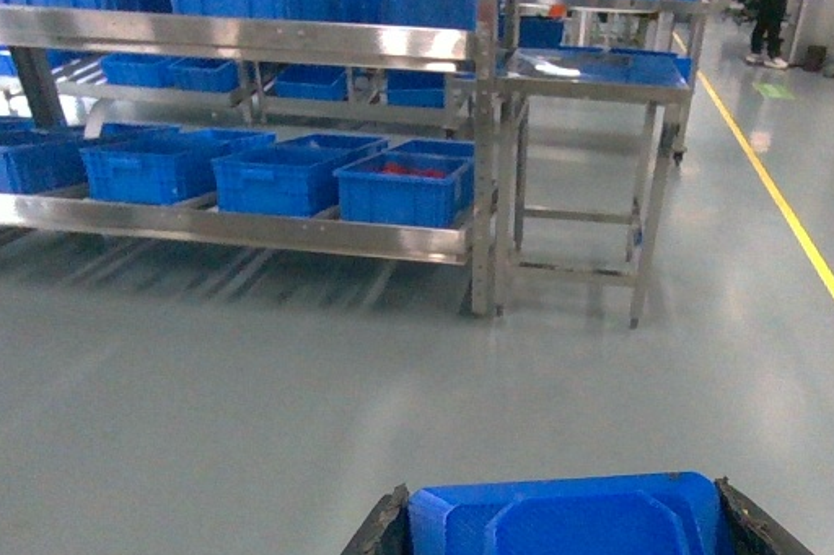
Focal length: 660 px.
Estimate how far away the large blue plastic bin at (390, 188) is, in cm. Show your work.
Physical span: about 35.7 cm
Opposite edges: (340, 184), (460, 194)
Span in pixels = sqrt((460 - 340)^2 + (194 - 184)^2) = 120 px
Depth = focal length * physical span / span in pixels = 660 * 35.7 / 120 = 196.4 cm
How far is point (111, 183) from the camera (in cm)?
209.5
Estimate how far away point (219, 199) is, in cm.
208.6
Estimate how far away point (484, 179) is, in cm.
200.1
